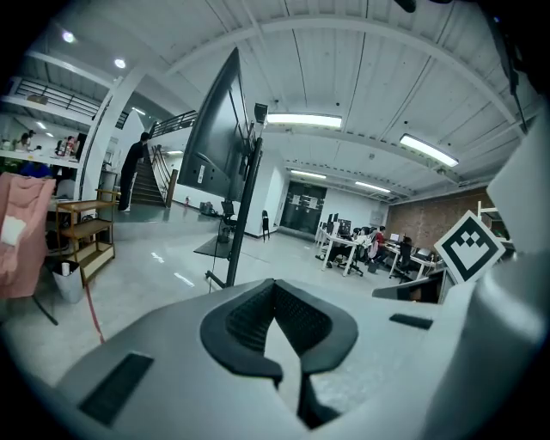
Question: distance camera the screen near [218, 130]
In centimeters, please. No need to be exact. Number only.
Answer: 45

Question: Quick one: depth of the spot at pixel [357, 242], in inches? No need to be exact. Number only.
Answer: 97

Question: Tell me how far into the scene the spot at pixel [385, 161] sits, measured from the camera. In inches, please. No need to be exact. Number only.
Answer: 100

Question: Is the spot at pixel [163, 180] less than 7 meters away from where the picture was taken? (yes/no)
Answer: yes

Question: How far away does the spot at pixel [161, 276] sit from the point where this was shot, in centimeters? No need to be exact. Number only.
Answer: 110

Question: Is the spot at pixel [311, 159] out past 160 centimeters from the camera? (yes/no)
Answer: yes

